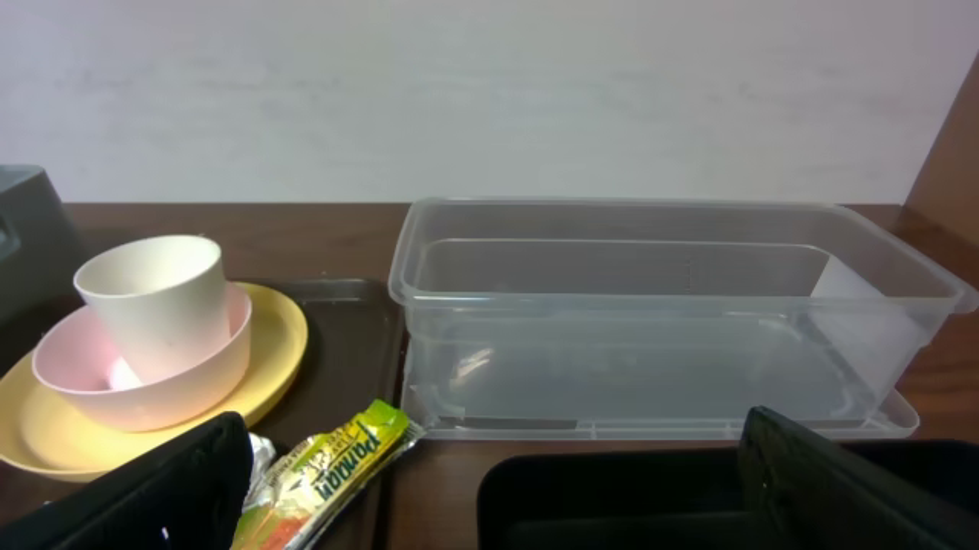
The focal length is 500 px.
[request] quick check: the plate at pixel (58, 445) left or right of the tool tip
[reply] Left
[request] How far left or right should I steer the arm to line up with the white cup?
[reply] Left by 0.18 meters
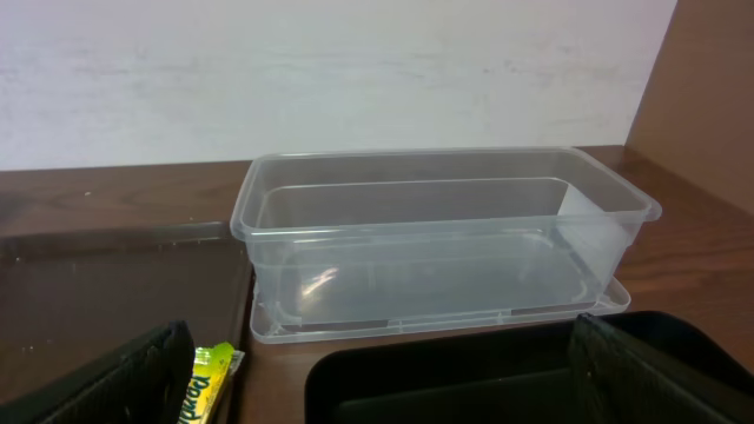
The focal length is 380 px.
[request] quick check: the snack wrapper left or right of the tool tip
[reply] Left
[request] How far left or right should I steer the arm to line up with the brown tray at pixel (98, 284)?
[reply] Left by 0.26 meters
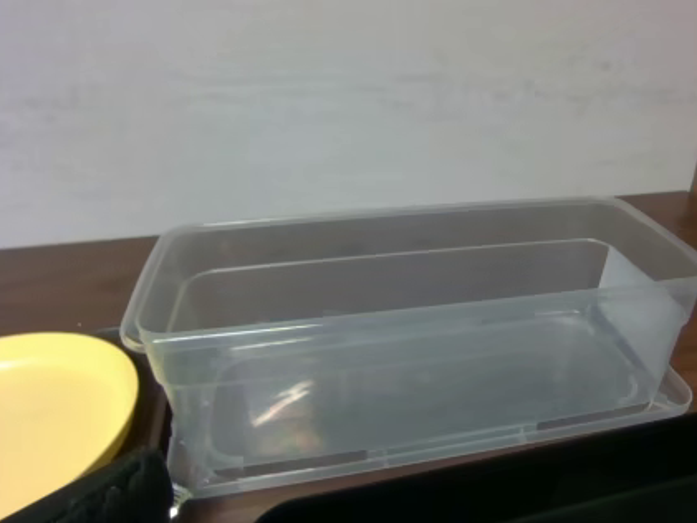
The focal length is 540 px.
[request] quick check: the plate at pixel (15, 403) left or right of the tool tip
[reply] Left
